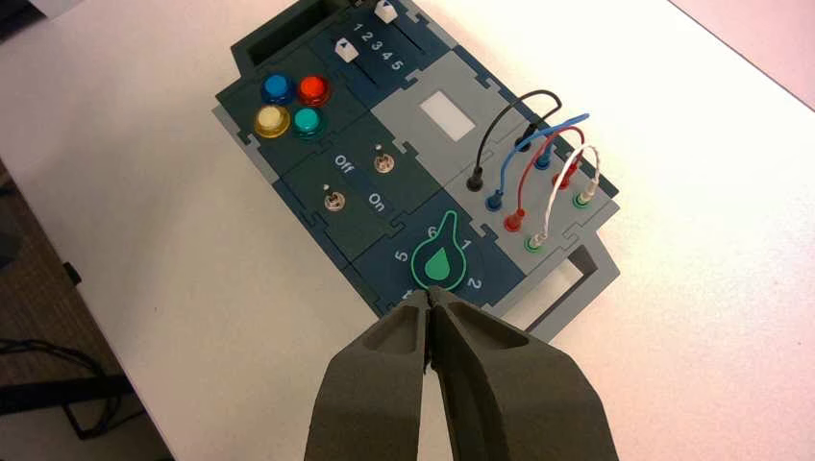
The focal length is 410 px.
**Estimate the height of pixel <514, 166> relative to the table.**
8.6 cm

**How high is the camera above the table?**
40.9 cm

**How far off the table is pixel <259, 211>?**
0.0 cm

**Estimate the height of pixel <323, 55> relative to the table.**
8.7 cm

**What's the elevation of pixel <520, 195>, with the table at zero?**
8.7 cm

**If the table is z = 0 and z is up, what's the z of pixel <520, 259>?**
8.6 cm

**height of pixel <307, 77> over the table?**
9.6 cm

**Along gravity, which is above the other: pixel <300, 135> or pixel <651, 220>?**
pixel <300, 135>

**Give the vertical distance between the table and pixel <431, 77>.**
8.6 cm

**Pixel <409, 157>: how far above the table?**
8.6 cm

